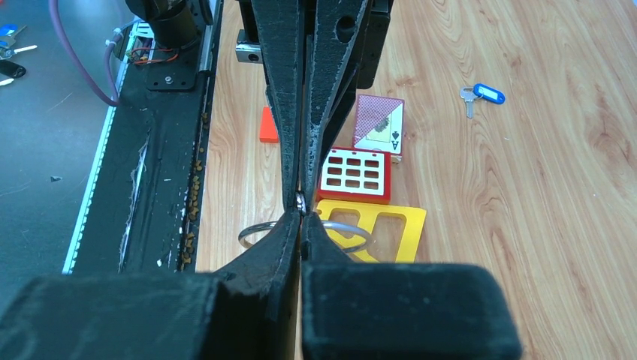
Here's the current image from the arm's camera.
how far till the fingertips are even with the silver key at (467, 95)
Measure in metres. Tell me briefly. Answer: Something like 0.313 m.
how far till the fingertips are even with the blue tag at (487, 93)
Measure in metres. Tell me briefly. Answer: Something like 0.311 m.
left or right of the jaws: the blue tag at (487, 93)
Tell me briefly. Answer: The blue tag at (487, 93)? right.
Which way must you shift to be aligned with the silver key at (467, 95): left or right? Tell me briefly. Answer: My answer: right.
